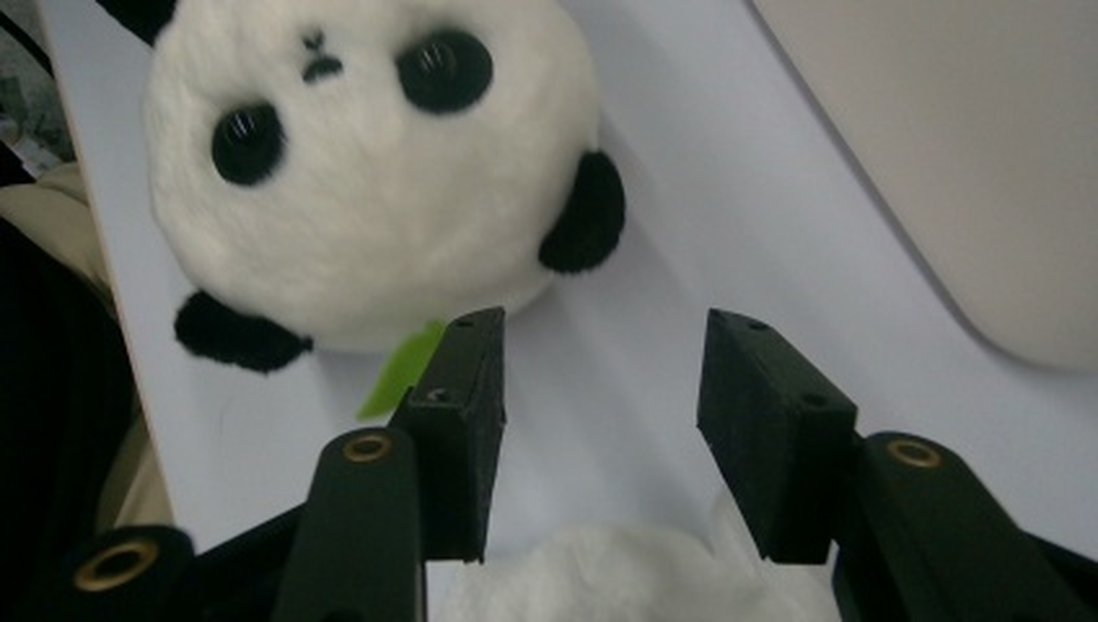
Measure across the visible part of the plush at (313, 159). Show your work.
Real size: about 12.5 cm
Opposite edges: (153, 197), (597, 94)
Size in the image = sqrt((597 - 153)^2 + (197 - 94)^2) = 456 px
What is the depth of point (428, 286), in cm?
15.0
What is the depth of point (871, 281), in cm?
20.8
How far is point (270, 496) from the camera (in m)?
0.195
